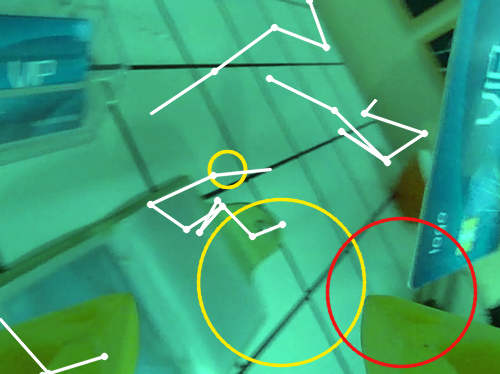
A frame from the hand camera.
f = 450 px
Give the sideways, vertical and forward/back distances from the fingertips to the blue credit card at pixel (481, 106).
Approximately 6.1 cm right, 3.2 cm up and 4.1 cm forward.

